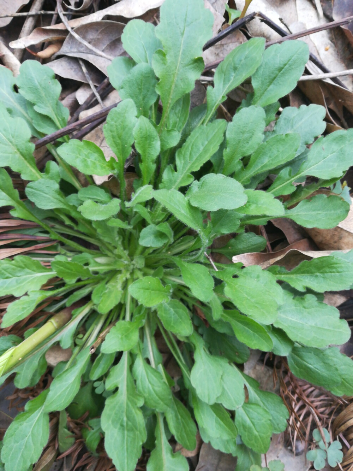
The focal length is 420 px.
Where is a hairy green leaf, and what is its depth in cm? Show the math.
Location: (234, 71)
Edge pixels: (205, 120), (261, 37)
Size in pixels = √((261 - 205)² + (120 - 37)²) = 100 px
Real size ≈ 5.1 cm
Depth = focal length · real size / size in pixels = 420 · 5.1 / 100 = 21.4 cm
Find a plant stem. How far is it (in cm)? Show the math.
Location: (174, 350)
Edge pixels: (156, 319), (190, 378)
Size in pixels = √((190 - 156)² + (378 - 319)²) = 68 px
Real size ≈ 3.8 cm
Depth = focal length · real size / size in pixels = 420 · 3.8 / 68 = 23.5 cm
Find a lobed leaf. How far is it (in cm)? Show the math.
Location: (279, 71)
Edge pixels: (255, 104), (301, 41)
Size in pixels = √((301 - 255)² + (104 - 41)²) = 78 px
Real size ≈ 4.1 cm
Depth = focal length · real size / size in pixels = 420 · 4.1 / 78 = 22.1 cm
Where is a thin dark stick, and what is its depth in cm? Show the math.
Location: (287, 35)
Edge pixels: (258, 13), (346, 88)
Size in pixels = √((346 - 258)² + (88 - 13)²) = 116 px
Real size ≈ 6.5 cm
Depth = focal length · real size / size in pixels = 420 · 6.5 / 116 = 23.5 cm
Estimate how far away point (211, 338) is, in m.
0.232
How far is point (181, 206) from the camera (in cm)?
18.1
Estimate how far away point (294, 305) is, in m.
0.210
